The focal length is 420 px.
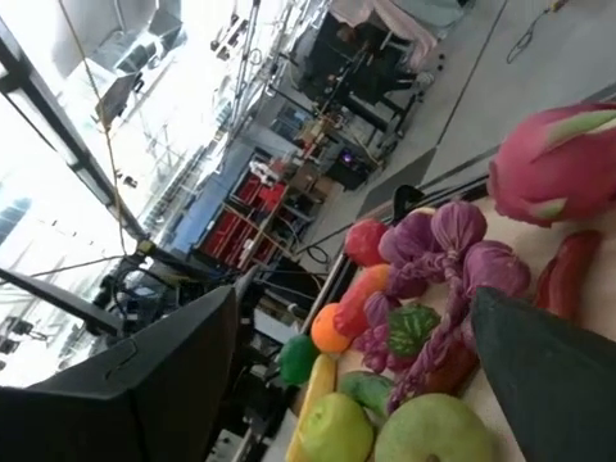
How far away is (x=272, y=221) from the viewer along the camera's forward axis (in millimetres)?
4135

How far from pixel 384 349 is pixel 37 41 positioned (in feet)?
10.789

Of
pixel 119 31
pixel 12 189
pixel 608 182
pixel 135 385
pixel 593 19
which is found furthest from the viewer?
pixel 119 31

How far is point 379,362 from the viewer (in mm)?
460

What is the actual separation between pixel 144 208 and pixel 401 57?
2.758 metres

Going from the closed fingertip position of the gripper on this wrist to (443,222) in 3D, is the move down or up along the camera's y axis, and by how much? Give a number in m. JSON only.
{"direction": "up", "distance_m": 0.026}

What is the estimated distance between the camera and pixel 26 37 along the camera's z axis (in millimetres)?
2706

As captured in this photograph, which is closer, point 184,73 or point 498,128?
point 498,128

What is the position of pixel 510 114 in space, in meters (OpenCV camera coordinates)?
(1.119, -0.642, 2.284)

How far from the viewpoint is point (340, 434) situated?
40.4cm

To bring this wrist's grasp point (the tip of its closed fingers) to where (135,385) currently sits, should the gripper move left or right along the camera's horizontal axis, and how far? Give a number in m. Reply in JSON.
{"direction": "left", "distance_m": 0.037}

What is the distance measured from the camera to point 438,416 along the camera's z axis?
0.910 ft

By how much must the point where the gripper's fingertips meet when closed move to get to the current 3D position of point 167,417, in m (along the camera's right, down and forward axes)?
(-0.036, 0.013, -0.039)

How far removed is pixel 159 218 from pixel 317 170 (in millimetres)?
1636

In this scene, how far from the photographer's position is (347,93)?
351.7cm

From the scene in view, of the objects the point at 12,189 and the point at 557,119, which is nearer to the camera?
the point at 557,119

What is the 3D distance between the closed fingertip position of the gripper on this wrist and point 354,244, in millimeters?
541

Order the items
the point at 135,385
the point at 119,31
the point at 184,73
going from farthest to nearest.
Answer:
the point at 184,73
the point at 119,31
the point at 135,385

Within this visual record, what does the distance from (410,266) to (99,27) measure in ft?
12.195

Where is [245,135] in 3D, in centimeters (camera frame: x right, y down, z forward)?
(-65.0, -100.5, 441.6)

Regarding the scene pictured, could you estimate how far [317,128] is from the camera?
3.737 meters

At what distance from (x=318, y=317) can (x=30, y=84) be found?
76.48 inches

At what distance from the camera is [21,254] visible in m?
3.311

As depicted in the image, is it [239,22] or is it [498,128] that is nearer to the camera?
[498,128]

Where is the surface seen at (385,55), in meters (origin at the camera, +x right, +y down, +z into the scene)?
(0.653, -1.467, 3.486)

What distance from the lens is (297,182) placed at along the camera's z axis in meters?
4.203

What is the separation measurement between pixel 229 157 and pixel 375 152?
63.29 inches
